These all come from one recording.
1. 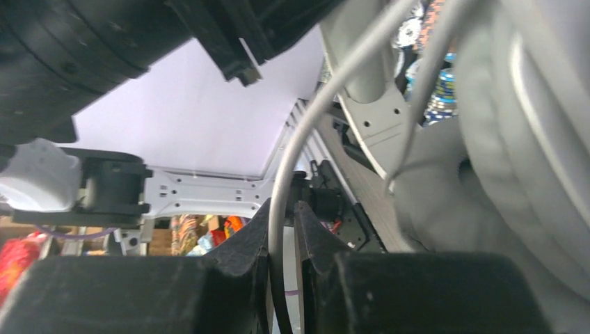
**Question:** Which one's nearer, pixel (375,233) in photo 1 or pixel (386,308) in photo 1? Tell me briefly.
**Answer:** Pixel (386,308) in photo 1, I think.

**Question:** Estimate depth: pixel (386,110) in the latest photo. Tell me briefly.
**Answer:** About 18.6 cm.

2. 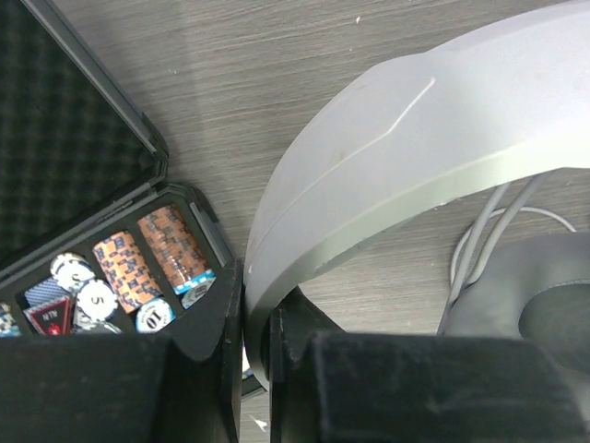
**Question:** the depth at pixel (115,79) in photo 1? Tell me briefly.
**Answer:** Around 13.5 cm.

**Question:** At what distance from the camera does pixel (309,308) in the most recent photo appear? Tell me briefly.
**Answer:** Roughly 9.9 cm from the viewpoint.

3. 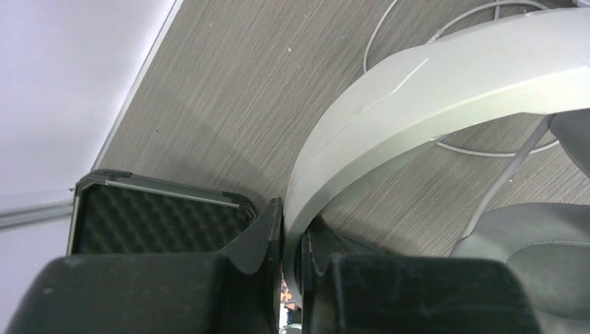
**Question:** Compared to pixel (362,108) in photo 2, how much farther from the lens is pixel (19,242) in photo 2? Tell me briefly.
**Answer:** It's 27.1 cm farther away.

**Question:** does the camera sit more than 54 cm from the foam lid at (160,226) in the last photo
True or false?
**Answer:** False

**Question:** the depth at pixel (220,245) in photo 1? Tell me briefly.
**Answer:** The camera is 8.9 cm from pixel (220,245) in photo 1.

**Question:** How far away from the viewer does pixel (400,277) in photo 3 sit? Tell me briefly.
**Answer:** Somewhere near 3.2 cm.

